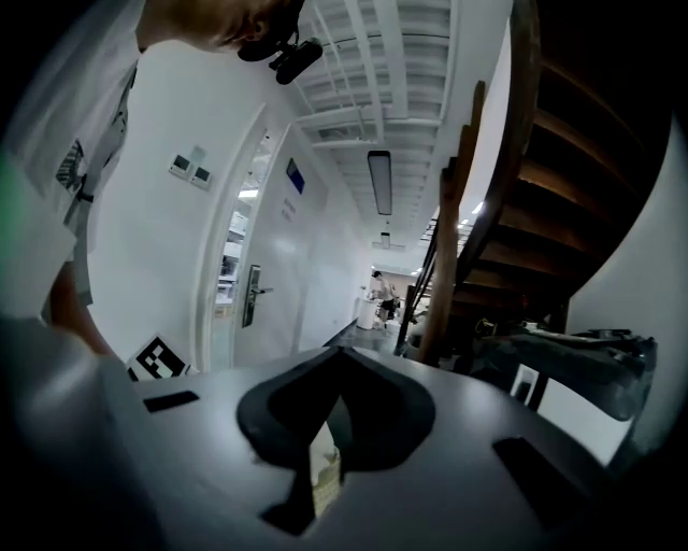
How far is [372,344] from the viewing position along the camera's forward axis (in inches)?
112.73

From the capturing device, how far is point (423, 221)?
252.1cm

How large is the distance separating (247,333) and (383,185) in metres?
1.76

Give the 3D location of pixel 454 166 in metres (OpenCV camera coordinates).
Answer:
(0.951, -0.896, 1.088)

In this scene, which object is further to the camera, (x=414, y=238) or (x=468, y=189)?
(x=414, y=238)

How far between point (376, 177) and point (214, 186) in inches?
54.41

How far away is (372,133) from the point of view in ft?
3.68

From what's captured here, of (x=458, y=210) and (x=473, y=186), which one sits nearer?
(x=473, y=186)

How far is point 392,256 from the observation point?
4675mm

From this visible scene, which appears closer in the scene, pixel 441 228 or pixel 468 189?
pixel 468 189

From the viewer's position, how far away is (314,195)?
1333 millimetres

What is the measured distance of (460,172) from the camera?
939 millimetres

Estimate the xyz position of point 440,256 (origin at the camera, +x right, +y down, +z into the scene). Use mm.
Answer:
(783, -107, 1197)

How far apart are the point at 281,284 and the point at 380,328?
3.56 metres

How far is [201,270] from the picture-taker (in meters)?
0.62

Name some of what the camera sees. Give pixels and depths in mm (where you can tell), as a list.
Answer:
- wooden staircase (559,163)
- white door (253,292): 770 mm

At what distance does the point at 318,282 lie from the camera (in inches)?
72.65

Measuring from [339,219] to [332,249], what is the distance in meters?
0.43
